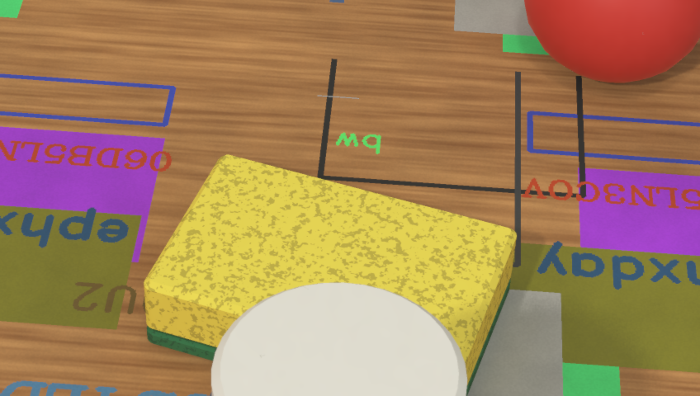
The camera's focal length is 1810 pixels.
Checking: how far is the sponge at column 317, row 240 from pixel column 286, row 278?
Options: 31 millimeters | 19 millimeters
Answer: 19 millimeters
Which has the lower depth value, pixel column 101, row 40 or the sponge at column 317, row 240?
Options: the sponge at column 317, row 240 | pixel column 101, row 40
Answer: the sponge at column 317, row 240
Tell me the distance from the viewpoint to pixel column 286, row 278.
Options: 2558 millimeters | 1198 millimeters | 561 millimeters | 263 millimeters
Answer: 561 millimeters
What is the true 3D distance from pixel column 166, row 335 to pixel column 355, row 182?
Options: 157 millimeters | 100 millimeters
Answer: 100 millimeters
Work out how far pixel column 514, row 301 is from pixel column 107, row 64.
Options: 393 millimeters | 830 millimeters | 186 millimeters
Answer: 186 millimeters
Would pixel column 244, row 368 be farther from the viewpoint than pixel column 514, row 301?
Options: No | Yes
Answer: No
Along the viewing direction, how far away is pixel column 166, row 335?
Options: 1274 millimeters | 853 millimeters | 571 millimeters
Answer: 571 millimeters
How far back from the lens is pixel column 107, row 64?
Options: 677 millimeters | 2288 millimeters | 1245 millimeters
Answer: 677 millimeters
